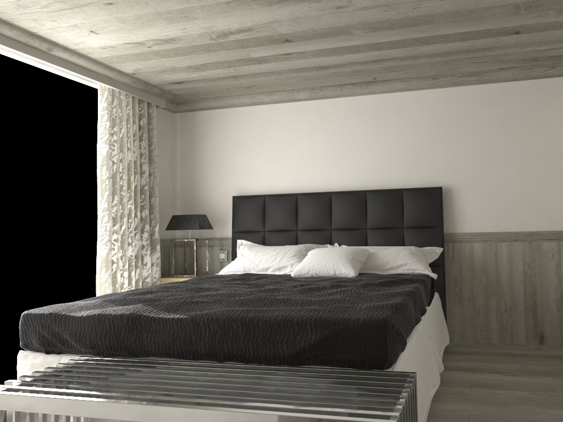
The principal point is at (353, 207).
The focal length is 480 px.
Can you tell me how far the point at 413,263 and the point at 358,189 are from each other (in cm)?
124

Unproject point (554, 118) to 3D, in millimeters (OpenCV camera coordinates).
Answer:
(2033, -901, 4859)

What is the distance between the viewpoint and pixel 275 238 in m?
5.39

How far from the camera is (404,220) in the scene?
16.7ft

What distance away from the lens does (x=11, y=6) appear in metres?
3.28

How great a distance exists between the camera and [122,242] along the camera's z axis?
4844 mm

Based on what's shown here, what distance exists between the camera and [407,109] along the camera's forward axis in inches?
206

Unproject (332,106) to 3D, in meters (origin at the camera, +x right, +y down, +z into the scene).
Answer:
(-0.23, -1.15, 5.44)

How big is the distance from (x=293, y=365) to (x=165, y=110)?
4.36 m

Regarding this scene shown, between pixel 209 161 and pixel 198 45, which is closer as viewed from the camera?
pixel 198 45

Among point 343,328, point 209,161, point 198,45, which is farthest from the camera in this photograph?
point 209,161

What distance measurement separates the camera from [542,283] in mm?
4825

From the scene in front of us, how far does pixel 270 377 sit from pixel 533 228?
3522mm

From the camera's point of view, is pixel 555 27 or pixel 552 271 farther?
pixel 552 271

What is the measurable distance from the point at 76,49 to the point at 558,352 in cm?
507

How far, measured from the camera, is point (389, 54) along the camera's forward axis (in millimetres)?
4361

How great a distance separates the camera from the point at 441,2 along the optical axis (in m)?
3.38

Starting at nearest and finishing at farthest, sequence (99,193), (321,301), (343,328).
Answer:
(343,328) → (321,301) → (99,193)

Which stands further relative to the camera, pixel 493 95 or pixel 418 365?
pixel 493 95

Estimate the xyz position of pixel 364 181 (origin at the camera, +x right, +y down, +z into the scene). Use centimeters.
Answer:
(12, -29, 532)

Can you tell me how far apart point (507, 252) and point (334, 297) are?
8.47 ft

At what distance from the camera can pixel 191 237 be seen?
5.82m

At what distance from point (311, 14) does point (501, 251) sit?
298 cm
